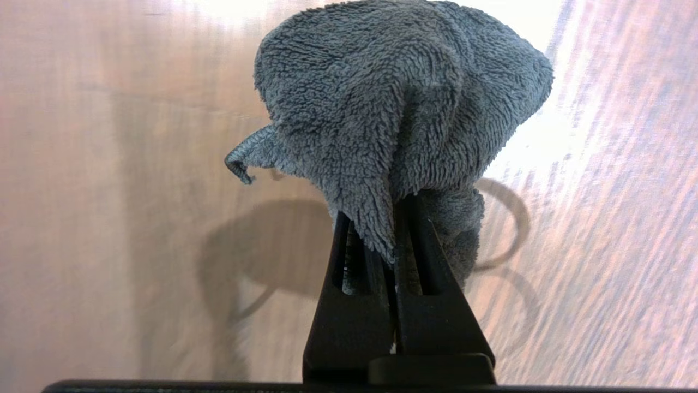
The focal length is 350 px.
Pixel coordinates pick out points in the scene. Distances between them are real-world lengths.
The point at (x=522, y=324) and the point at (x=296, y=207) are 18.3 centimeters apart.
Along the camera's viewing axis, the point at (x=631, y=294) is 23.3 centimeters out.
As the crow flies, the point at (x=638, y=76) to the point at (x=615, y=256) is 11.4 centimeters.
The point at (x=522, y=324) is at a depth of 24.7 centimeters.
Seen from the camera, the point at (x=615, y=256) lies at a depth of 22.6 centimeters.
